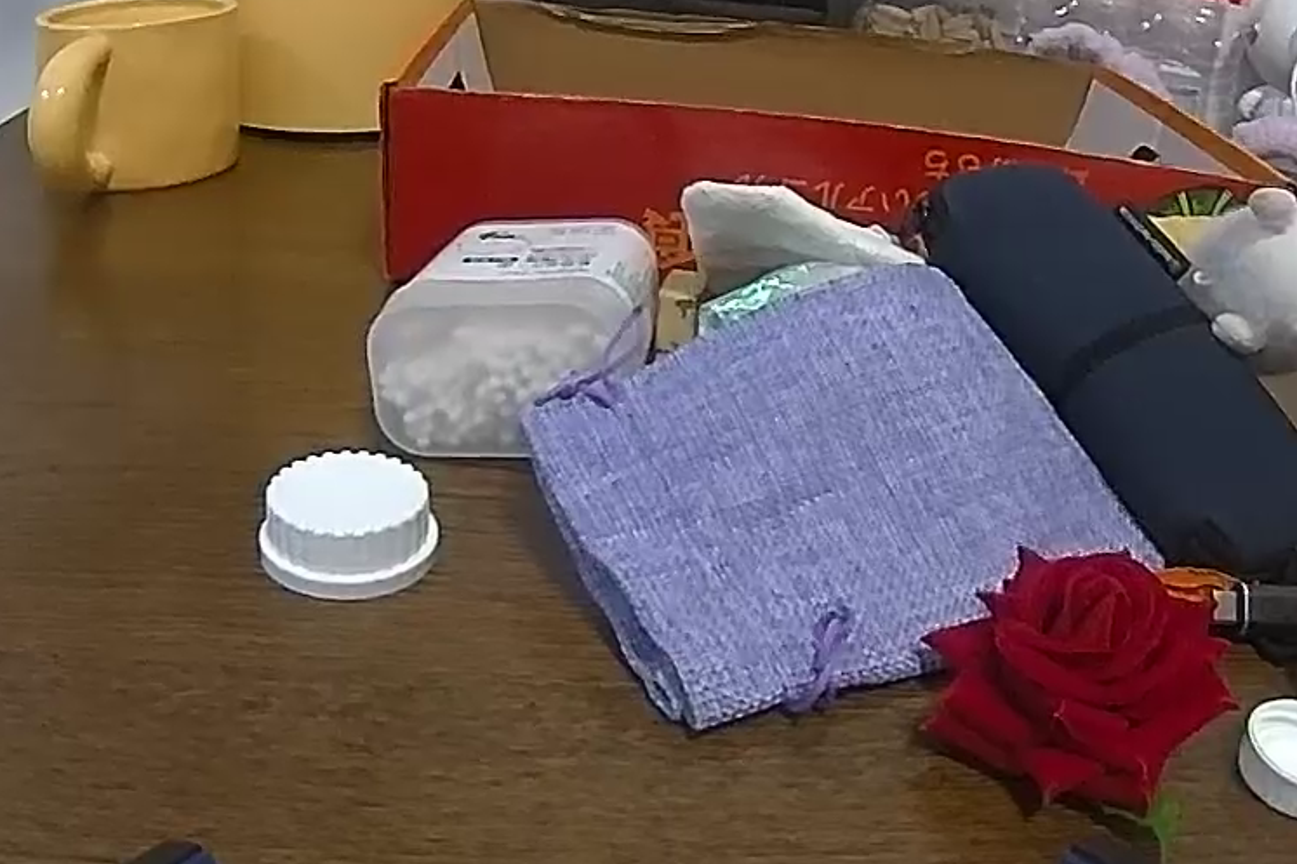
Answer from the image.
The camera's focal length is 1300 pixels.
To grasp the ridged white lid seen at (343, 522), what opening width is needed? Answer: 1.5in.
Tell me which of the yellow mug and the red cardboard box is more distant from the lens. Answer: The yellow mug.
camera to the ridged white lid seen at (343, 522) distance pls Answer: 10.8in.
